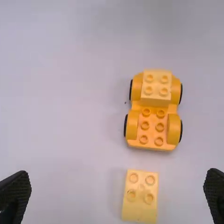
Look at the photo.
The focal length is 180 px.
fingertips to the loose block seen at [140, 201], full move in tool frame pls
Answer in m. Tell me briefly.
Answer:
The loose block seen at [140, 201] is 0.022 m right, 0.075 m down and 0.046 m forward.
